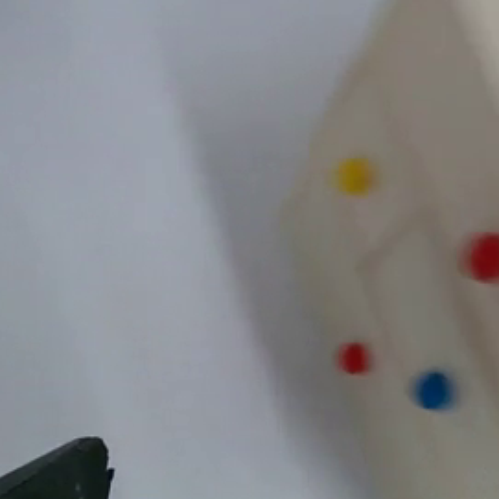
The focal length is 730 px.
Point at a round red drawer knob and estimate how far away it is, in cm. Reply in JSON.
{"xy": [492, 256], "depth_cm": 26.8}
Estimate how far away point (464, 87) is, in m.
0.262
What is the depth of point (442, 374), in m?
0.338
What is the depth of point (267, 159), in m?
0.480
